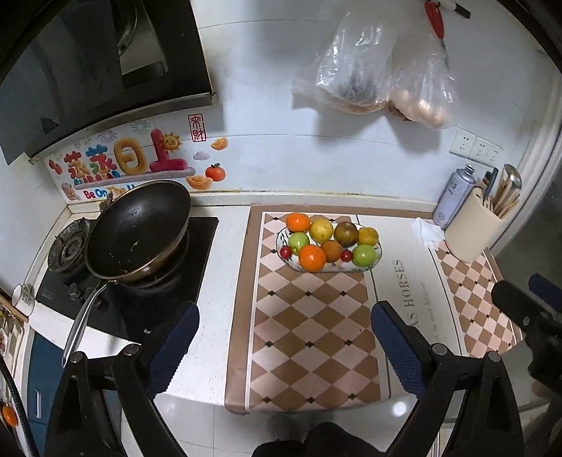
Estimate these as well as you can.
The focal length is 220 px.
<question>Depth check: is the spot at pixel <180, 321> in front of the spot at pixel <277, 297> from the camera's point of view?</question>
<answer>yep</answer>
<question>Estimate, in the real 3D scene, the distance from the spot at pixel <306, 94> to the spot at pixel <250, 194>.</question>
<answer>approx. 33.8 centimetres</answer>
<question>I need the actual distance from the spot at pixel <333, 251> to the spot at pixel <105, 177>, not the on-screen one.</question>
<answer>approx. 78.7 centimetres</answer>
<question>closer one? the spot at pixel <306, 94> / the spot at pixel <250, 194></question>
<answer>the spot at pixel <306, 94></answer>
